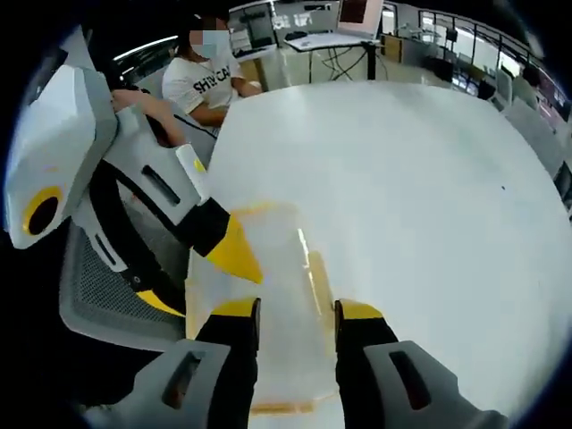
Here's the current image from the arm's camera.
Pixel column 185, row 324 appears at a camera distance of 205 mm.
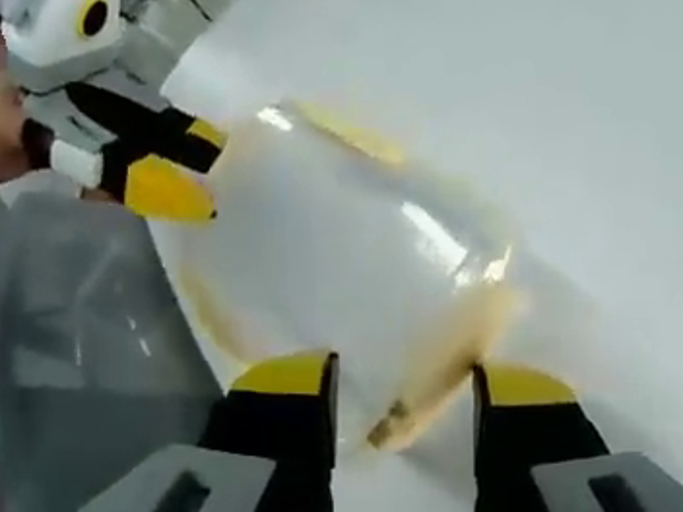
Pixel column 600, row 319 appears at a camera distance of 151 mm.
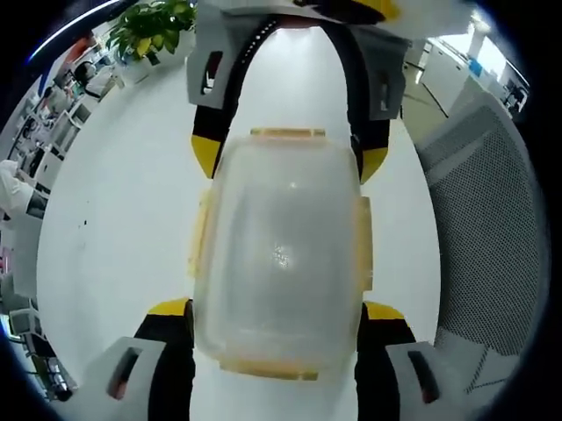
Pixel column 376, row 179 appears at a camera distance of 199 mm.
